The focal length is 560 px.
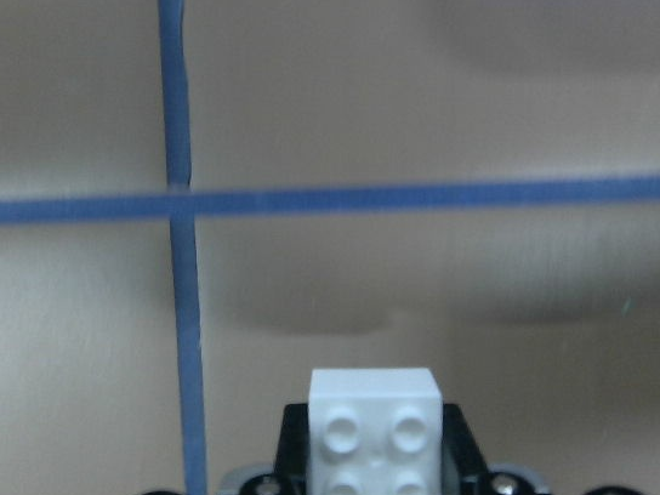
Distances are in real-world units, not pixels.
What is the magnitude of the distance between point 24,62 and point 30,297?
3.70 inches

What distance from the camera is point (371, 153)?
21.9 centimetres

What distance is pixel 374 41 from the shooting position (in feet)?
0.700

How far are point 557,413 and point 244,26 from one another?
0.198 m

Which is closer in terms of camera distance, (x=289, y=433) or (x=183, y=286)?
(x=289, y=433)

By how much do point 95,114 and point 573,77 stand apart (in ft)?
0.609

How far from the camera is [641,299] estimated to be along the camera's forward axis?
0.726ft

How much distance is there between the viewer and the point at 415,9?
21.1 centimetres

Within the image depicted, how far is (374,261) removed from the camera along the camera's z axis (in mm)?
224

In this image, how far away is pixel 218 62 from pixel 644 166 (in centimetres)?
16.9

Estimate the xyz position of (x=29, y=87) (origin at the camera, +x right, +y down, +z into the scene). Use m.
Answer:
(-0.119, -0.063, 0.221)

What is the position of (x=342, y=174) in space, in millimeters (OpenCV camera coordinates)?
(5, -29, 220)

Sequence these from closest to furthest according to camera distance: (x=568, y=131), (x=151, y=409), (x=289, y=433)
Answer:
1. (x=289, y=433)
2. (x=568, y=131)
3. (x=151, y=409)

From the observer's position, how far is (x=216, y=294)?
22.8cm

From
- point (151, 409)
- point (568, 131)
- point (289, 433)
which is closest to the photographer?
point (289, 433)

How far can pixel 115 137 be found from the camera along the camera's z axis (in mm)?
223

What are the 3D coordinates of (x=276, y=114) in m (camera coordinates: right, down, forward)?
(-0.021, -0.052, 0.219)

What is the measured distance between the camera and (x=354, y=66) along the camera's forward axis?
0.215m

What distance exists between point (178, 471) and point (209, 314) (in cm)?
6.9

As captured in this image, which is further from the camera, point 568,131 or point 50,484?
point 50,484

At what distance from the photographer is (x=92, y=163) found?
0.224 metres

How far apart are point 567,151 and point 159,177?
159 mm
